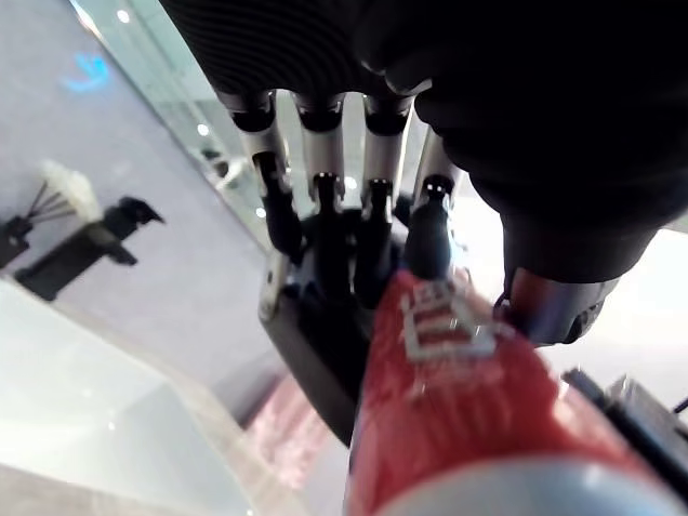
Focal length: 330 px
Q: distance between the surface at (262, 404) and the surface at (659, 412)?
830 millimeters
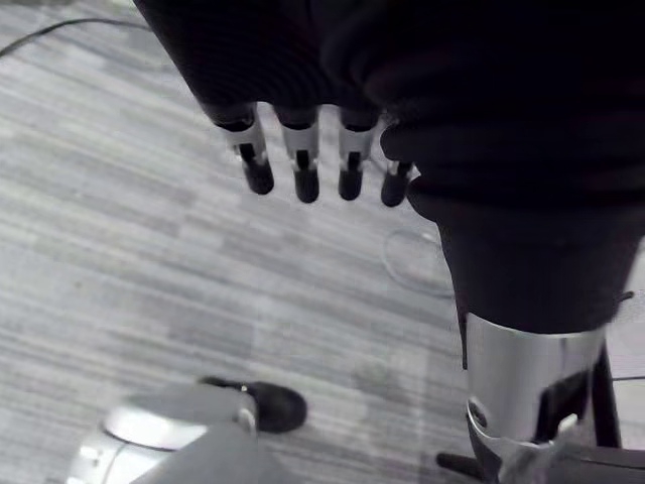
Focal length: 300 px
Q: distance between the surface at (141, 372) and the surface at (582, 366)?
600 millimeters
